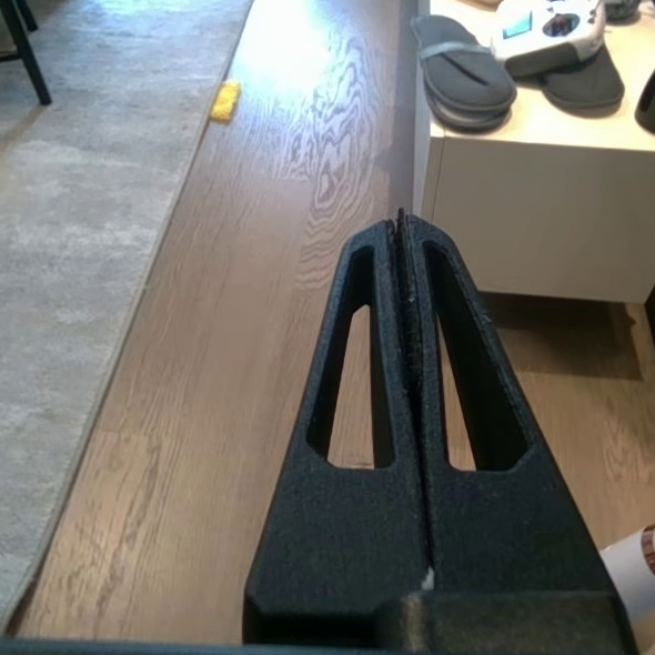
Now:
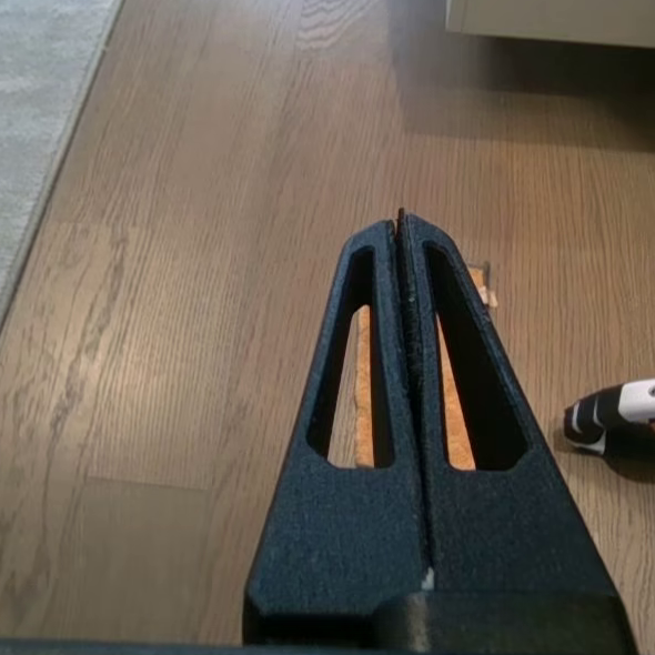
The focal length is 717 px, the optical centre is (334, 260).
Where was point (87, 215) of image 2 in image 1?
[129, 427]
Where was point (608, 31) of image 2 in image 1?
[533, 286]
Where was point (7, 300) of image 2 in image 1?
[64, 498]
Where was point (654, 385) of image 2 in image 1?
hidden
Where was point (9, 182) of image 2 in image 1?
[68, 398]
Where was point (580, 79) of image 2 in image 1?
[518, 314]
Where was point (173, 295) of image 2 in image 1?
[197, 494]
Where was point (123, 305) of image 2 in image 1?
[157, 502]
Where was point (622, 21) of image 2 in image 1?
[542, 279]
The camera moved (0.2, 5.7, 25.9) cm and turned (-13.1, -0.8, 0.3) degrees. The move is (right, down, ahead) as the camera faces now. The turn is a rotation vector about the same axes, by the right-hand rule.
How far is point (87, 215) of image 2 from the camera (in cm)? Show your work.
In image 1: (129, 427)
Lens distortion: small
Without the rotation = (129, 427) rotated by (13.1, 0.8, -0.3) degrees = (145, 261)
Disparity in x = 145 − 87 = 58 px
Pixels from centre = 145 − 334 = -189 px
Depth = (focal length × move right − pixels from centre × move ahead) / disparity = (717 × 0.2 − (-189) × 25.9) / 58 = (143.4 − (-4895.1)) / 58 = 5038.5 / 58 = 86.9 cm
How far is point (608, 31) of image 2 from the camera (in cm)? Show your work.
In image 1: (533, 286)
Lens distortion: small
Without the rotation = (533, 286) rotated by (13.1, 0.8, -0.3) degrees = (547, 119)
Disparity in y = 119 − 31 = 88 px
Pixels from centre = 119 − 260 = -141 px
Depth = (focal length × move down − pixels from centre × move ahead) / disparity = (717 × 5.7 − (-141) × 25.9) / 88 = (4086.9 − (-3651.9)) / 88 = 7738.8 / 88 = 87.9 cm
